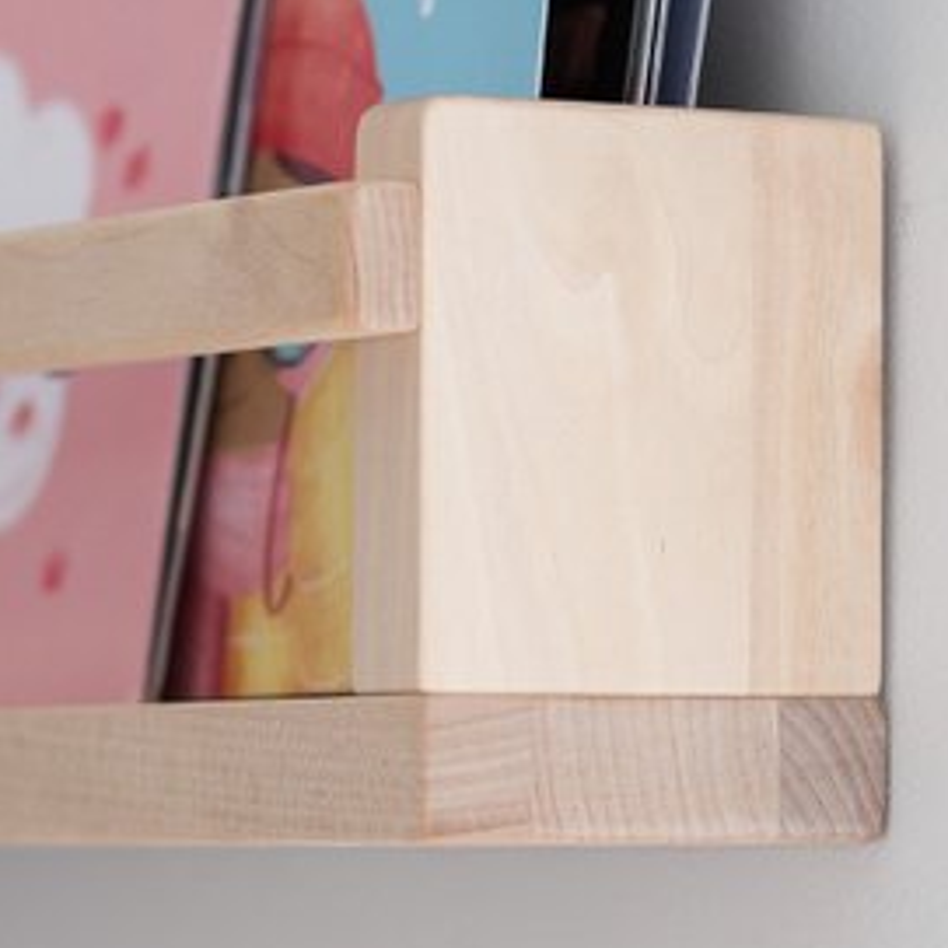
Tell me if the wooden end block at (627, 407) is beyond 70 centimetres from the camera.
yes
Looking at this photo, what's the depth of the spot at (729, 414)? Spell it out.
ninety-nine centimetres
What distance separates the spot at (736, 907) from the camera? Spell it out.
one hundred three centimetres
